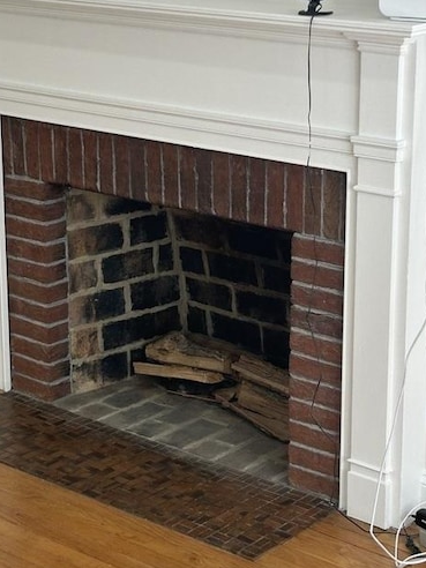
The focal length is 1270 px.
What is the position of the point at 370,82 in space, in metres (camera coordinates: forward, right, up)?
(2.85, 0.36, 0.46)

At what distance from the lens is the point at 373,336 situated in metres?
3.01

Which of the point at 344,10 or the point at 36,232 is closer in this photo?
the point at 344,10

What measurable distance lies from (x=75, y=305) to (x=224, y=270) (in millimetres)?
471

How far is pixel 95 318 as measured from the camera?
396 cm

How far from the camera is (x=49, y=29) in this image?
11.6 ft

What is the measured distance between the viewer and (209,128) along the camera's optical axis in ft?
10.5

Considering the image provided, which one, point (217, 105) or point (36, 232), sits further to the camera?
point (36, 232)

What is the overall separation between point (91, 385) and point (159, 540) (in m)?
0.99

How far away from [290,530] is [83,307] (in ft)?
3.71

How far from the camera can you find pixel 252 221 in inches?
127

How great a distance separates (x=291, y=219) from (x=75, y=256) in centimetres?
97

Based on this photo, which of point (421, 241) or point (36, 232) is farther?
point (36, 232)

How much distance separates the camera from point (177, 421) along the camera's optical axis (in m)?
3.75

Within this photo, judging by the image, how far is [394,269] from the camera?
2939 millimetres

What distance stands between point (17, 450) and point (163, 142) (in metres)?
0.95

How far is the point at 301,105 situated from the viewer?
3009 mm

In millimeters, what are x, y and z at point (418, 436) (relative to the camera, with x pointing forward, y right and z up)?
(3117, 505, -376)

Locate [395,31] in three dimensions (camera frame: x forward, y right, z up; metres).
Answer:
(2.71, 0.39, 0.54)

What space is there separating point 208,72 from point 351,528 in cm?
119

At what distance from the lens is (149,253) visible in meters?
4.03
